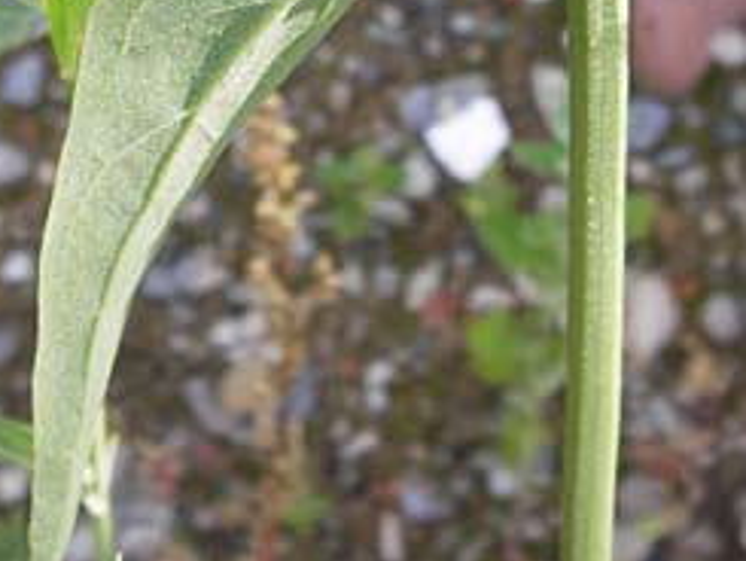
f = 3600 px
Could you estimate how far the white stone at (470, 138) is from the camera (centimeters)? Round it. Estimated at 60 cm.
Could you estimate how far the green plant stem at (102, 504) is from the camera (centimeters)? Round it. Estimated at 37 cm.
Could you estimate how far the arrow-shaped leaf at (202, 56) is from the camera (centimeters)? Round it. Estimated at 30 cm.
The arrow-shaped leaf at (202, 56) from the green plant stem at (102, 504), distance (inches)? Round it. About 3 in apart.
